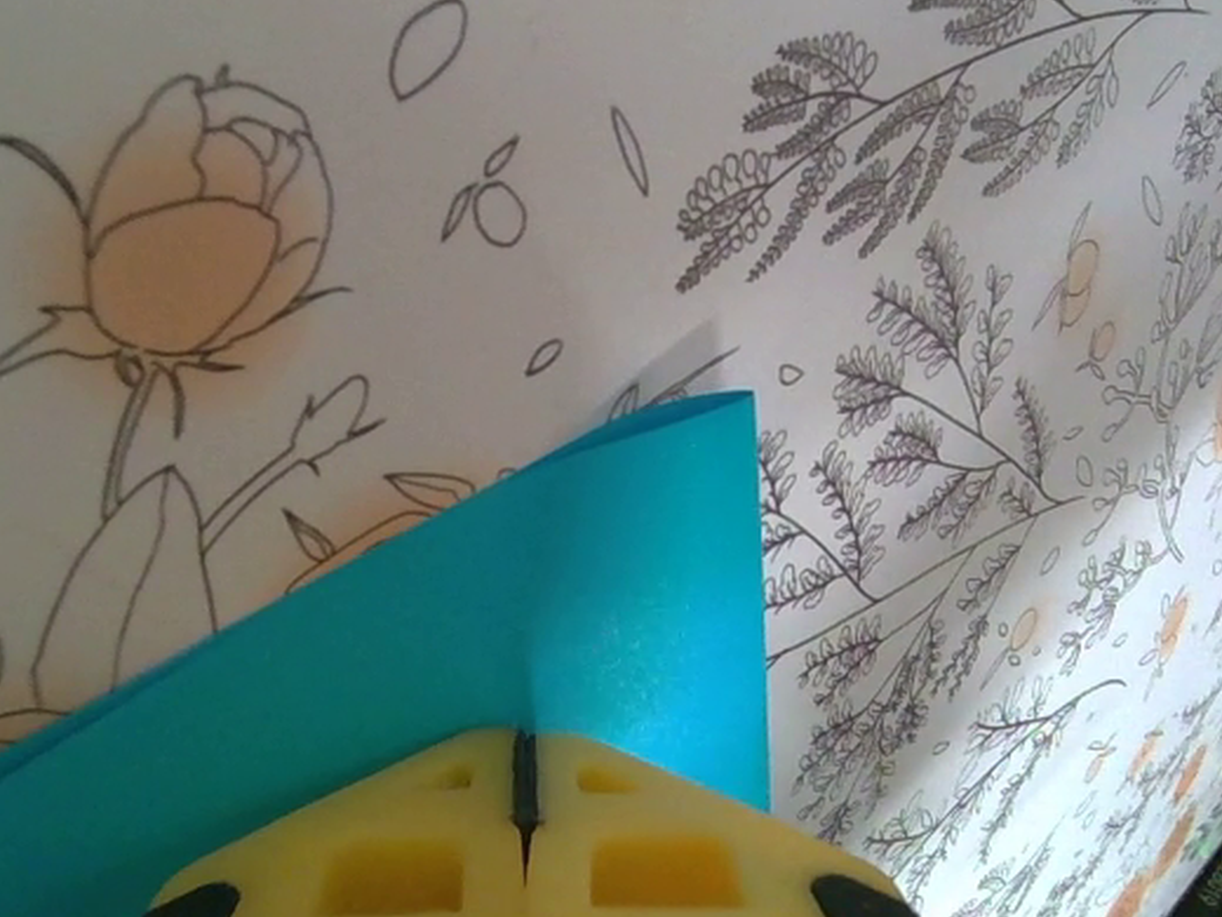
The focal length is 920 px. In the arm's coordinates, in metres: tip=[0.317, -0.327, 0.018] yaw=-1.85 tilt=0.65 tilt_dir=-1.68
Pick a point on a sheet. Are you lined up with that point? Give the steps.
Sheet: pixel (452, 633)
Going straight down, the gripper lands at: (511, 767)
Gap right in the image ~ -0.008 m
Gap up in the image ~ 0.020 m
Image right, in the arm's axes = (cos(yaw), sin(yaw)) = (cos(-1.85), sin(-1.85)) = (-0.276, -0.961)
Image up, in the arm's axes = (-sin(yaw), cos(yaw)) = (0.961, -0.276)
Move = gap right * image right + gap up * image up = -0.008 * (-0.276, -0.961) + 0.020 * (0.961, -0.276) = (0.021, 0.002) m
Target = tip + move = (0.317, -0.327) + (0.021, 0.002) = (0.338, -0.325) m
Distance to move = sqrt(0.021**2 + 0.002**2) = 0.021 m
Lined up (within 0.02 m)? 0.021 >= 0.02, so no
